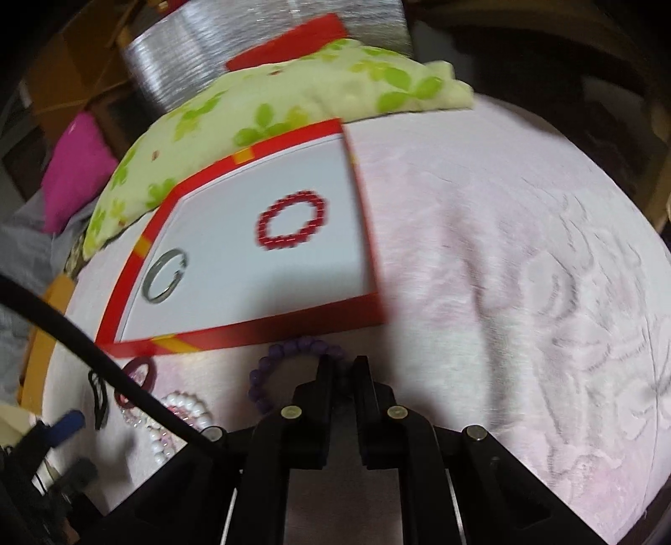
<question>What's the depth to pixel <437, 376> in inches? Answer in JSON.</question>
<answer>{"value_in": 4.6}</answer>
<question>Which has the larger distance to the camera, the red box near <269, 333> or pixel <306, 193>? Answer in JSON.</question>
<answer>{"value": "pixel <306, 193>"}</answer>
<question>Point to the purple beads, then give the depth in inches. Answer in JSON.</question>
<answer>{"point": [289, 350], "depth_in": 5.6}</answer>
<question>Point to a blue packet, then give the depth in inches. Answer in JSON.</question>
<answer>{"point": null, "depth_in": null}</answer>
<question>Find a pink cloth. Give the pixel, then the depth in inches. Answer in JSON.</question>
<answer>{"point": [482, 252], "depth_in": 6.0}</answer>
